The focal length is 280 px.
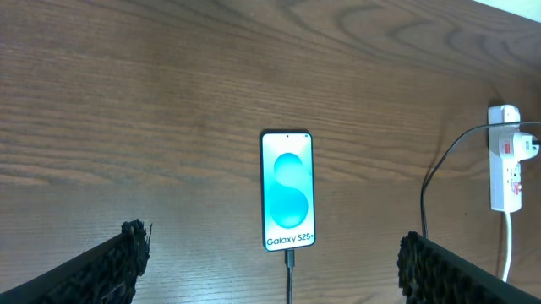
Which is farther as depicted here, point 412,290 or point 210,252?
point 210,252

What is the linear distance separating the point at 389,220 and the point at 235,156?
0.895 ft

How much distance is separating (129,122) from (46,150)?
84 mm

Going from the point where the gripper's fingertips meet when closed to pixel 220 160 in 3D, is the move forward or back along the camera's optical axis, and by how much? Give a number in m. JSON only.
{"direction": "forward", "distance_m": 0.253}

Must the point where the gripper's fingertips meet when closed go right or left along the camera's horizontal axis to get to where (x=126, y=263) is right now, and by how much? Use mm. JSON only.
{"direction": "left", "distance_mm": 47}

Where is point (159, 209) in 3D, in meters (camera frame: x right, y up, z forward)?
(-0.133, -0.068, 0.321)

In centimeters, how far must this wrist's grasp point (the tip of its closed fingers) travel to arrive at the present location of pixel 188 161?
26.1

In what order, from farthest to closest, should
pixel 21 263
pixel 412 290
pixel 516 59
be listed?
1. pixel 516 59
2. pixel 21 263
3. pixel 412 290

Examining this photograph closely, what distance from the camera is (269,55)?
1.239 feet

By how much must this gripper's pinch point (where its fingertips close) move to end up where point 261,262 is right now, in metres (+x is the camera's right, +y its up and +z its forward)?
(-0.014, -0.112, 0.268)

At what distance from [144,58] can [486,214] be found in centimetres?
64.6

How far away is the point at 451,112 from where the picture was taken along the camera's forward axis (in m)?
0.504

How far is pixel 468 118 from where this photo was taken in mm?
521

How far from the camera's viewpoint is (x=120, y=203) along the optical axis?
0.307 m

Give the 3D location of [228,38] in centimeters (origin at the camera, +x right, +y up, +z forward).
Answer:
(-5.7, 14.9, 35.8)

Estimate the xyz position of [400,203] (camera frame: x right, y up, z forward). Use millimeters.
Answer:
(211, -85, 451)

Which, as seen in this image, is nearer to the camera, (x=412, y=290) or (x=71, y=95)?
(x=412, y=290)

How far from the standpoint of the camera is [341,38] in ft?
1.384

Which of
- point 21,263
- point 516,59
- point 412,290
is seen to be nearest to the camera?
point 412,290

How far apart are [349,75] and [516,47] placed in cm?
44.5

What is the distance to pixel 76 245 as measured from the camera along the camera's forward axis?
11.44 inches

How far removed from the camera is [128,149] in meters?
0.312

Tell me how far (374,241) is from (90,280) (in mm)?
427

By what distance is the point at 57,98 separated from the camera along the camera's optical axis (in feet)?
0.948

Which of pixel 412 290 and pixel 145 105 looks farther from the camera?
pixel 145 105

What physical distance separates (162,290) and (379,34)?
1.597 ft

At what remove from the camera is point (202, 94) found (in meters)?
0.344
